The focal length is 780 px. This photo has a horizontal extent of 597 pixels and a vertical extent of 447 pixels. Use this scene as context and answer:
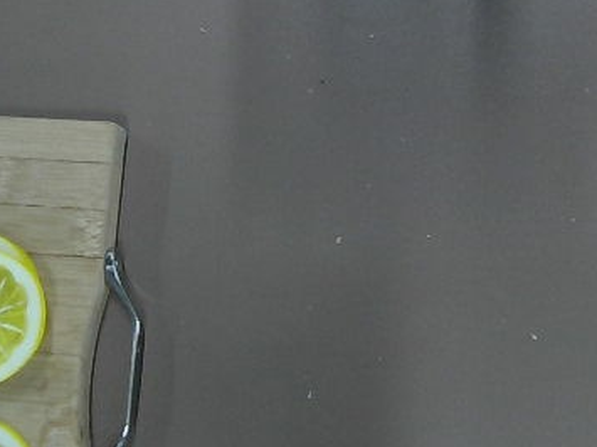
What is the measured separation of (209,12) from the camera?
397 mm

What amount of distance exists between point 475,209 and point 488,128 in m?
0.040

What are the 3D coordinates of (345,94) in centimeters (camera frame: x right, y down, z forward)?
(2.3, -6.4, 38.4)

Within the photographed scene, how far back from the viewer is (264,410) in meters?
0.377

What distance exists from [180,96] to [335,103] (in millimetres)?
78

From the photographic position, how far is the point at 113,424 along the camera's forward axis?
0.385 m

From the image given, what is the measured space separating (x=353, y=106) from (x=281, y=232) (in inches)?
2.83

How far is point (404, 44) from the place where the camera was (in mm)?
382

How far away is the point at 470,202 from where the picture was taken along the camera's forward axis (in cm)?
37.1

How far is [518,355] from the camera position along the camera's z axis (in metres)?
0.362

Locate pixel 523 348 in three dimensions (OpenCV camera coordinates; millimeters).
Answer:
(106, 59, 362)

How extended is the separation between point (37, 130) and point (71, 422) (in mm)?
138

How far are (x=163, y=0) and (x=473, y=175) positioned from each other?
7.12 inches

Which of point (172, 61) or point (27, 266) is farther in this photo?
point (172, 61)

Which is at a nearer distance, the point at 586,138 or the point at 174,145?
the point at 586,138

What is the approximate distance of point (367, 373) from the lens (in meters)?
0.371

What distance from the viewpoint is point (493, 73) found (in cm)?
37.4

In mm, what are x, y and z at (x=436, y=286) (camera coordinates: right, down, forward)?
(66, 30, 370)

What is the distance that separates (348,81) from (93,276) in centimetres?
15.4

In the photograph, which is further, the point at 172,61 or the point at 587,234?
the point at 172,61

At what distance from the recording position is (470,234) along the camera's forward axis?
0.370 m
